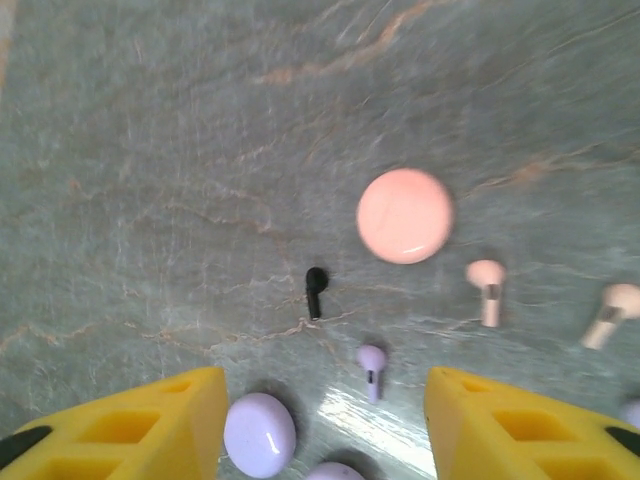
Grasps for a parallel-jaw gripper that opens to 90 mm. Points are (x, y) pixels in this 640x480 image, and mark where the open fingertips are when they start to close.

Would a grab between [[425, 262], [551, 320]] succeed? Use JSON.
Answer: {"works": false, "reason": "blocked"}

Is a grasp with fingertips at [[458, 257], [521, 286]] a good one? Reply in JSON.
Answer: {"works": true}

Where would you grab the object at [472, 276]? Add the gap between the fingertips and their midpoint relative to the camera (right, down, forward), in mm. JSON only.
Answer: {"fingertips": [[445, 276], [525, 298]], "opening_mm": 39, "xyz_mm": [80, 25, 194]}

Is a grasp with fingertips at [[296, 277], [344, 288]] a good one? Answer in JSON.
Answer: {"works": true}

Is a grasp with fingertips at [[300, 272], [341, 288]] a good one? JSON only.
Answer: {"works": true}

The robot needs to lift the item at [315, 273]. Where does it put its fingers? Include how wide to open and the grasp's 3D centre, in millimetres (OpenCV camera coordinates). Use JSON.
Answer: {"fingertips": [[284, 280], [356, 299]], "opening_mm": 51, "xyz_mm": [-3, 32, 238]}

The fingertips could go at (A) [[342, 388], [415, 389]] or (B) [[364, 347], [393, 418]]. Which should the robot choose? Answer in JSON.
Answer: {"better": "A", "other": "slips"}

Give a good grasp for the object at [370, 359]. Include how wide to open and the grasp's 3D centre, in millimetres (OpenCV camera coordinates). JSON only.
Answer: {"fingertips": [[325, 356], [428, 371]], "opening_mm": 61, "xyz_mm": [28, 71, 219]}

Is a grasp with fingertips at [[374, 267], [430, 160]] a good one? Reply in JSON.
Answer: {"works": true}

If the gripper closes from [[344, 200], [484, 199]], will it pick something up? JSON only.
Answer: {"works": true}

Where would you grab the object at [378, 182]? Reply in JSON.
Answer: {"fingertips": [[387, 280], [428, 155]]}

